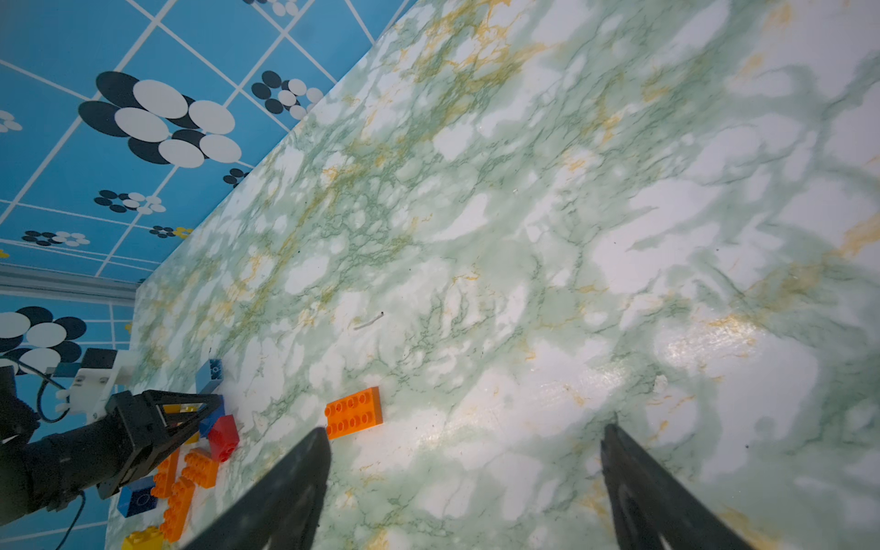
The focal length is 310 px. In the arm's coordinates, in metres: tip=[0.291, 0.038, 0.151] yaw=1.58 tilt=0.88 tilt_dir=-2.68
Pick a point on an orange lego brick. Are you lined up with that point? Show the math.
Orange lego brick: pixel (353, 413)
Where the gripper would land if lowered vertically: (560, 405)
Gap right in the picture: about -0.186 m
Gap up in the picture: about -0.015 m
Picture right, in the arm's axes = (cos(yaw), sin(yaw)) = (cos(1.58), sin(1.58)) = (-0.009, 1.000)
Picture up, in the arm's axes = (-sin(yaw), cos(yaw)) = (-1.000, -0.009)
Move = gap right * picture right + gap up * picture up = -0.186 * (-0.009, 1.000) + (-0.015) * (-1.000, -0.009) = (0.017, -0.186) m
Goal = tip + move = (0.291, 0.038) + (0.017, -0.186) = (0.308, -0.148) m
Length of the move = sqrt(0.017^2 + (-0.186)^2) = 0.187 m
Lined up (within 0.02 m)? 0.187 >= 0.02, so no
